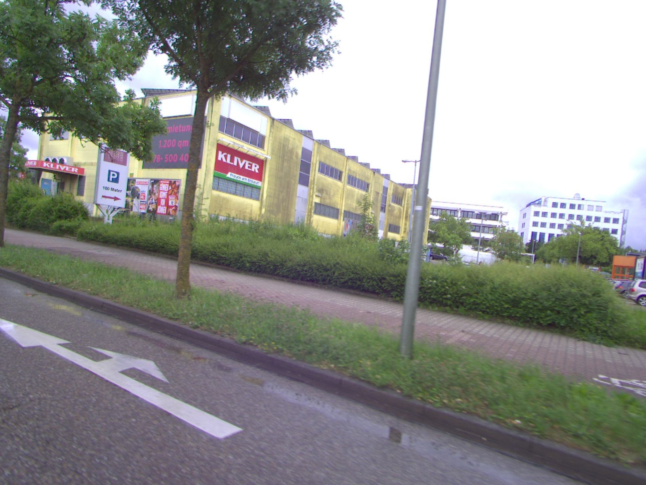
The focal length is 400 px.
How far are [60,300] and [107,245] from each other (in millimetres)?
12957

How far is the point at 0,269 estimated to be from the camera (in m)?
9.71

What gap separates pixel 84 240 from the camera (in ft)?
67.4

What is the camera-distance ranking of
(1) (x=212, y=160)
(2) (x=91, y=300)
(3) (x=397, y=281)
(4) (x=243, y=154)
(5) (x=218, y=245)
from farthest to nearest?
1. (4) (x=243, y=154)
2. (1) (x=212, y=160)
3. (5) (x=218, y=245)
4. (3) (x=397, y=281)
5. (2) (x=91, y=300)

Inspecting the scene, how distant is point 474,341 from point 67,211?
23.4 meters

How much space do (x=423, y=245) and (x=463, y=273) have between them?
237 inches

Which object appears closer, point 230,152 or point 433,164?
point 433,164

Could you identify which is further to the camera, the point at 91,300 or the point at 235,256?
the point at 235,256

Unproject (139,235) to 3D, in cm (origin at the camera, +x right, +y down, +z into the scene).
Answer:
(-816, -29, 1799)

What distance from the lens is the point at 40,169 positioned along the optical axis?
3967 centimetres

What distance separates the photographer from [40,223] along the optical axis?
22771mm

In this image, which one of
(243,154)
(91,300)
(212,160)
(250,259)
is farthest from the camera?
(243,154)

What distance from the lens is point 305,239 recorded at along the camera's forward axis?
646 inches

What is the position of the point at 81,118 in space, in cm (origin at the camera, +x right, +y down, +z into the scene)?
(-766, -378, 1292)

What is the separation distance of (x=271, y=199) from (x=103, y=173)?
18398 millimetres

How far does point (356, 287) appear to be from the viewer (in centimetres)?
1202

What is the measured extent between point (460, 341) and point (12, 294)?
27.6ft

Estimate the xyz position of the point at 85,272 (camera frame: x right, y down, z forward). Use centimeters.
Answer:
(-551, 67, 936)

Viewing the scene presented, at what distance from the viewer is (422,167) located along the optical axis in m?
5.36

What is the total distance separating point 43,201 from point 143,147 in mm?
12738

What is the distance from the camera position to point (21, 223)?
2391 cm

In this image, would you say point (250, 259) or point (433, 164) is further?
point (250, 259)

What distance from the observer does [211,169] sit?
31.1 meters
